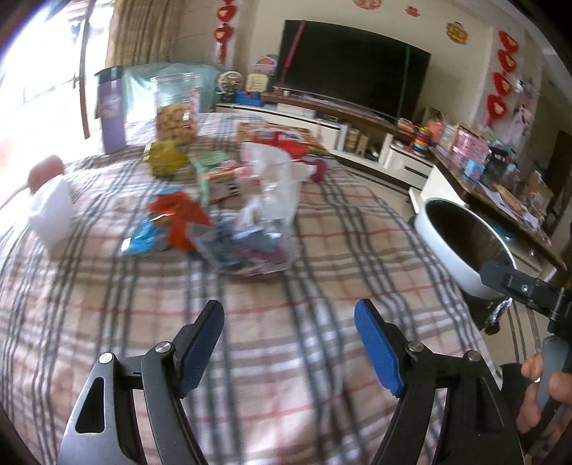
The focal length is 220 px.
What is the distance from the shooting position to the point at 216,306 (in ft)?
0.336

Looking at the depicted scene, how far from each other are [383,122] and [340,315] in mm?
1755

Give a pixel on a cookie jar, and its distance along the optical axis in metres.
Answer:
(177, 107), 0.328 metres

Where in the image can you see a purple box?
[113, 111]

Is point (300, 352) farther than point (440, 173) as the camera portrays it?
No

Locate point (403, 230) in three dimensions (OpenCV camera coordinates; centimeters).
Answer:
(14.3, -1.9, 25.0)

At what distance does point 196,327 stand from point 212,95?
7.043 feet

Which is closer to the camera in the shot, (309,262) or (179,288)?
(179,288)

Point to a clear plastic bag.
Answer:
(265,215)

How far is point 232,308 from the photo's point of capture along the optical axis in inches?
6.43

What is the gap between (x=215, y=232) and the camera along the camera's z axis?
173 millimetres

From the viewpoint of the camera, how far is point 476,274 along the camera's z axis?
18.6 centimetres

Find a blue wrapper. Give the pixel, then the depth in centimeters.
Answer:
[143, 241], 17.7 centimeters

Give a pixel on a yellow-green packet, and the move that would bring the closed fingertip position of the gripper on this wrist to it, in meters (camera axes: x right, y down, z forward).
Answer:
(164, 157), offset (-0.183, -0.163, 0.138)

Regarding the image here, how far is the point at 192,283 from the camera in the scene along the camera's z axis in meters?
0.172

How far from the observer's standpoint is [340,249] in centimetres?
23.0

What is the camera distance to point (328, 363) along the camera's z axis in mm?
141

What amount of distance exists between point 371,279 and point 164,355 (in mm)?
191

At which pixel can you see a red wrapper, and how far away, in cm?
(182,218), 17.2 cm

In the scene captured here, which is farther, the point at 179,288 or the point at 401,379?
the point at 179,288

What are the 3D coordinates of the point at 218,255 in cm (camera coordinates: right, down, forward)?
(-5.9, 0.8, 17.6)

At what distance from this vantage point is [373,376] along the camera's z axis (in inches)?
5.40

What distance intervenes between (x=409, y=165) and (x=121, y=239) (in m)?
1.763
